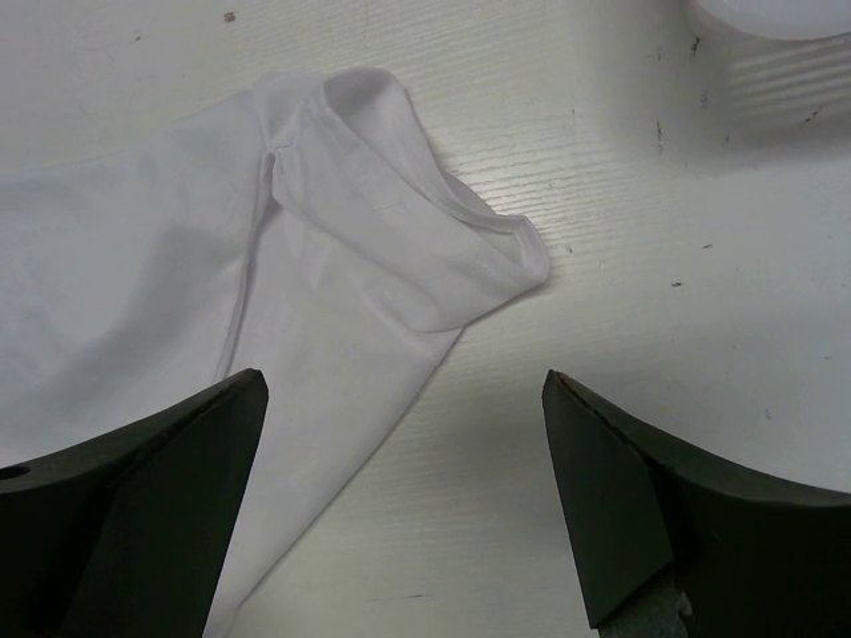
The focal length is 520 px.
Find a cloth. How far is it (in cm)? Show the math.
Location: (287, 235)
Opposite edges: (77, 163), (381, 439)
Size in the image = sqrt((381 - 77)**2 + (439 - 163)**2) = 411 px
Physical size ~ 23.4 cm
Distance from the camera = focal length * physical size / size in the image = 520 * 23.4 / 411 = 29.6 cm
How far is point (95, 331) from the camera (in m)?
0.301
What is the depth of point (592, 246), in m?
0.249
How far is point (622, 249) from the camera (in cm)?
24.7
